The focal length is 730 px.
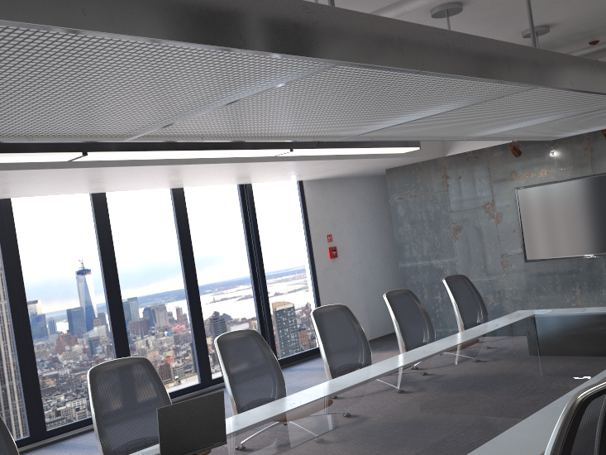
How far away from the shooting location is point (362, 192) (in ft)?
38.6

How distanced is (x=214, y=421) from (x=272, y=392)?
1313mm

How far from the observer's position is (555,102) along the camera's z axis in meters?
4.64

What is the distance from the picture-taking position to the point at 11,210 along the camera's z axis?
24.3 ft

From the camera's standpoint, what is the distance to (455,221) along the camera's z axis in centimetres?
1011

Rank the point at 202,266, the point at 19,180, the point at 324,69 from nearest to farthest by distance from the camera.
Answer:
the point at 324,69 → the point at 19,180 → the point at 202,266

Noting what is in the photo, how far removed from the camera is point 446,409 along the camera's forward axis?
3727 mm

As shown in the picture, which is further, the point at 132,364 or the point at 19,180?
the point at 19,180

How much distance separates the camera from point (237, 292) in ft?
31.6

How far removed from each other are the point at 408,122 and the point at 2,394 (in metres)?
5.08

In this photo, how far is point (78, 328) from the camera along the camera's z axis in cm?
783

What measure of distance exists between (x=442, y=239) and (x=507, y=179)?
1.24m

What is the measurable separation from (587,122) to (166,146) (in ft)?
11.3

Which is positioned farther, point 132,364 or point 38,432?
point 38,432

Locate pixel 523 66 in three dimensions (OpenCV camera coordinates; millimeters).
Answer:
(1071, -780, 3663)

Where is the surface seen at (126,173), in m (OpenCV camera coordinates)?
(-1.62, -0.50, 6.66)

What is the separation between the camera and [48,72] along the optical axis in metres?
2.19

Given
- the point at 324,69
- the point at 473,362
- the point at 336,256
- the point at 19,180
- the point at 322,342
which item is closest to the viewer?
the point at 324,69

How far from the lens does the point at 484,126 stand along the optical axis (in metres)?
5.38

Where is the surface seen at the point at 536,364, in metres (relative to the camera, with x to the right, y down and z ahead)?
(1.42, 0.83, 4.50)

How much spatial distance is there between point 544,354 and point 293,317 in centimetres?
578

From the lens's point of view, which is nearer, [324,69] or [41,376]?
[324,69]

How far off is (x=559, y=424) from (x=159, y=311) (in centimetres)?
695
